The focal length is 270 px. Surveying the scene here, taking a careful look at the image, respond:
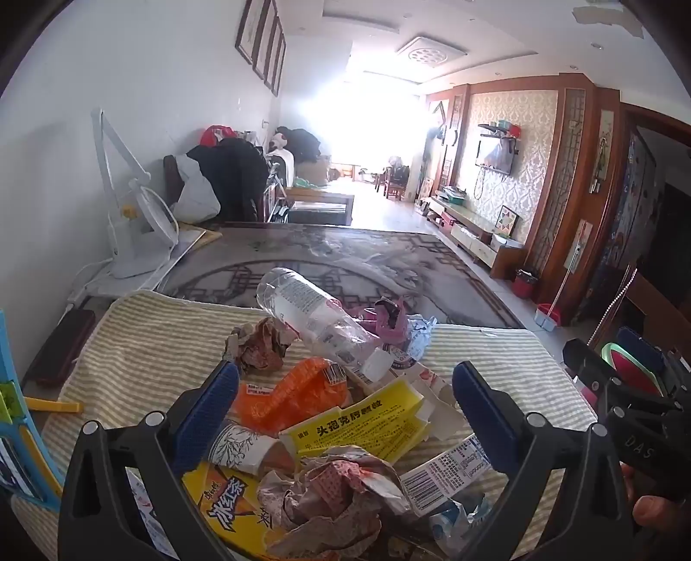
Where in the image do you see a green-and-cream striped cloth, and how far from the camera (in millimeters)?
(143, 345), 278 millimeters

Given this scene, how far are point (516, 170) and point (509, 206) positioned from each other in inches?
17.83

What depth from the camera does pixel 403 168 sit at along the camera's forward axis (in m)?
4.673

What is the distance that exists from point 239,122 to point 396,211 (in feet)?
9.807

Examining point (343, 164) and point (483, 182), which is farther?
point (343, 164)

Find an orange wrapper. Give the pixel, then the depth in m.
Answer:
(294, 389), 0.212 m

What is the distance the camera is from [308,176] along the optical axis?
3.083 metres

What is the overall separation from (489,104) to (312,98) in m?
2.419

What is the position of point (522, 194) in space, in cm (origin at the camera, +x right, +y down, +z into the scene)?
(194.8, -106.0, 233.3)

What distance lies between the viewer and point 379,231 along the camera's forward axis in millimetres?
785

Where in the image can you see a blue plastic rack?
(17, 414)

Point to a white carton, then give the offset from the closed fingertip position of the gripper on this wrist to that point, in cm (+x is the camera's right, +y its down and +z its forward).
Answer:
(445,471), offset (7.5, 10.2, 2.7)

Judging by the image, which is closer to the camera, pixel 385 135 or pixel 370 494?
pixel 370 494

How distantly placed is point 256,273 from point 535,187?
9.532ft

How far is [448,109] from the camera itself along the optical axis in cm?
353.8

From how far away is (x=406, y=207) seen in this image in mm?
4362

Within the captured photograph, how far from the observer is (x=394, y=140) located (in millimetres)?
4569

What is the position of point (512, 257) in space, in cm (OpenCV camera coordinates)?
(171.9, -33.7, 235.5)

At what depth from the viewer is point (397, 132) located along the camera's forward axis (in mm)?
4484

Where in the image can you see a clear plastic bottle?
[311,315]

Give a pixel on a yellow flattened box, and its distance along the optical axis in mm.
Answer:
[363, 427], 184 mm

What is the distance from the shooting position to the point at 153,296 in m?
0.358

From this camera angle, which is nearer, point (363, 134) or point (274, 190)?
point (274, 190)
